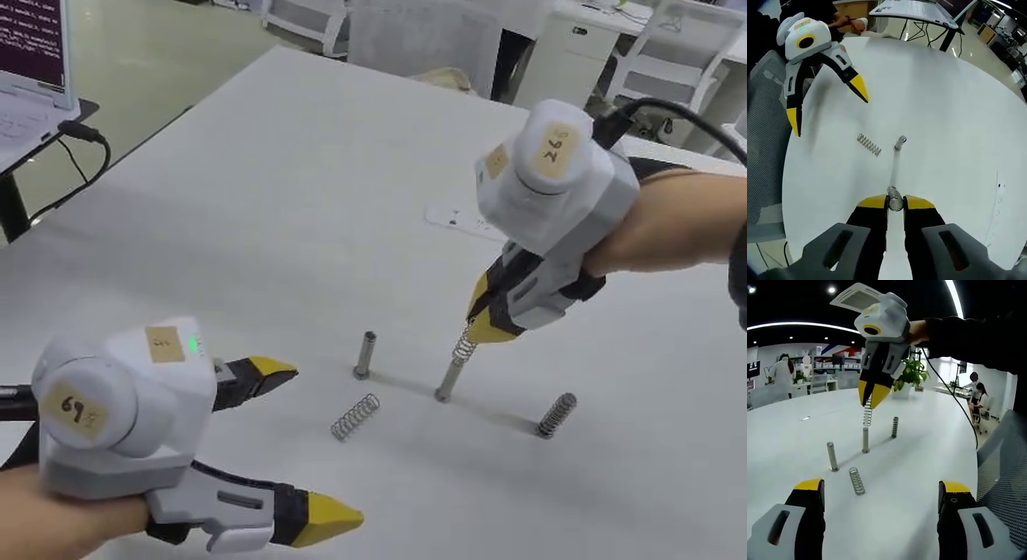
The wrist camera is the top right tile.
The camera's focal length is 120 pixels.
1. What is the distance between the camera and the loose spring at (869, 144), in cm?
Around 24.1 cm.
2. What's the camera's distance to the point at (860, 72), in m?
Roughly 0.292 m.
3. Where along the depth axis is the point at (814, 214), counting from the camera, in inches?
I'd estimate 7.6 in.
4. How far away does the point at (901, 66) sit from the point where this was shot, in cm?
Roughly 31.0 cm from the viewpoint.
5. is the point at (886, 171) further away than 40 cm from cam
no
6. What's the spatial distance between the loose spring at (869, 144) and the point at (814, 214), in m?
Around 0.193 m, point to point.
